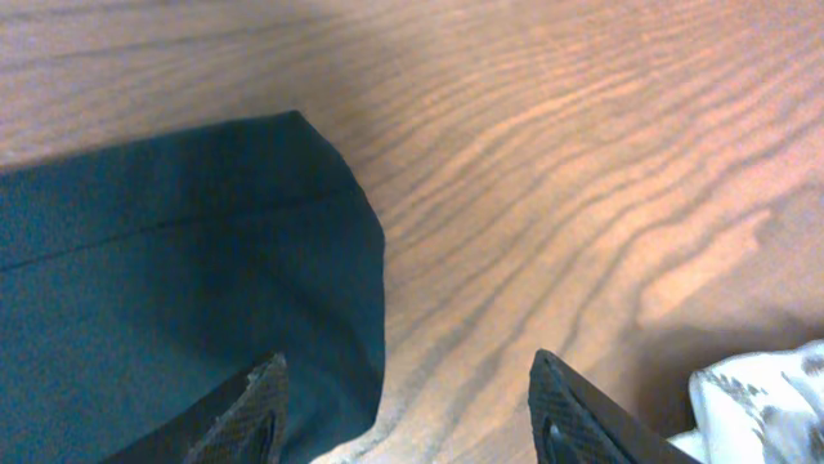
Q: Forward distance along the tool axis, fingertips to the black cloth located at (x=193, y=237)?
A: approximately 0.063 meters
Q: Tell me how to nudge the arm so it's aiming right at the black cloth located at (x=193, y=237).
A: left: 0.078 meters / up: 0.006 meters
